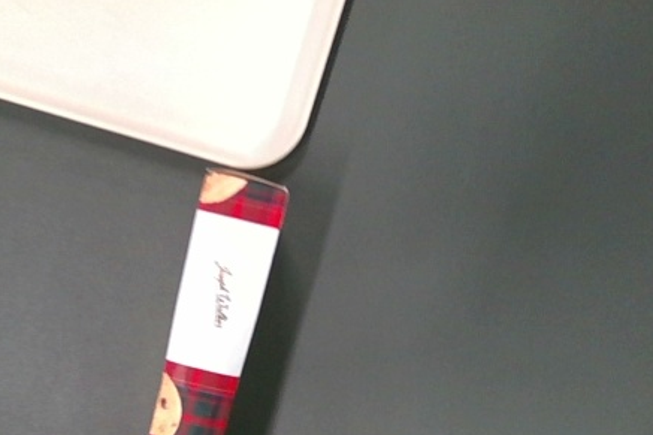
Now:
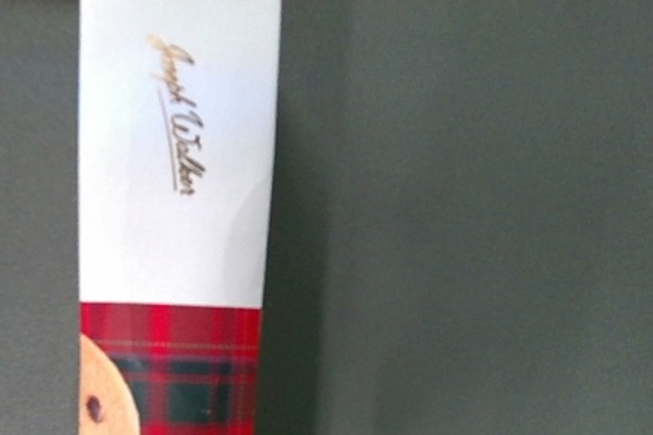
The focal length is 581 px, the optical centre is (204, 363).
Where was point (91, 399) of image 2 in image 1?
[163, 399]
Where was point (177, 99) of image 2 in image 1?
[221, 288]
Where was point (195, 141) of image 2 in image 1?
[225, 306]
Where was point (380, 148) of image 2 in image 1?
[333, 282]
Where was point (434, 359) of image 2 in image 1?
[340, 400]
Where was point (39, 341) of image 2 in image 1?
[130, 347]
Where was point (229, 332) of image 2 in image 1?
[224, 384]
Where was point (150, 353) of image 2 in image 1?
[191, 387]
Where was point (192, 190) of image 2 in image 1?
[220, 326]
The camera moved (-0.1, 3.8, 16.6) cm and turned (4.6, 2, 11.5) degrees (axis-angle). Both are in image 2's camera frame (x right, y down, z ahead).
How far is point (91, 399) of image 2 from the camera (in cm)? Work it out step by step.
Same point in image 1: (163, 399)
Lens distortion: small
Corrected for the turn = (163, 399) rotated by (-4.6, -2, -11.5) degrees = (155, 456)
Shift in x = 155 - 91 = 64 px
Pixels from centre = 155 - 204 = -49 px
Depth = (focal length * move right - pixels from centre * move ahead) / shift = (581 * (-0.1) - (-49) * 16.6) / 64 = (-58.1 - (-813.4)) / 64 = 755.3 / 64 = 11.8 cm
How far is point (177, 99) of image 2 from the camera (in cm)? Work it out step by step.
Same point in image 1: (221, 288)
Lens distortion: small
Corrected for the turn = (221, 288) rotated by (-4.6, -2, -11.5) degrees = (190, 335)
Shift in y = 335 - 99 = 236 px
Pixels from centre = 335 - 363 = -28 px
Depth = (focal length * move down - pixels from centre * move ahead) / shift = (581 * 3.8 - (-28) * 16.6) / 236 = (2207.8 - (-464.8)) / 236 = 2672.6 / 236 = 11.3 cm
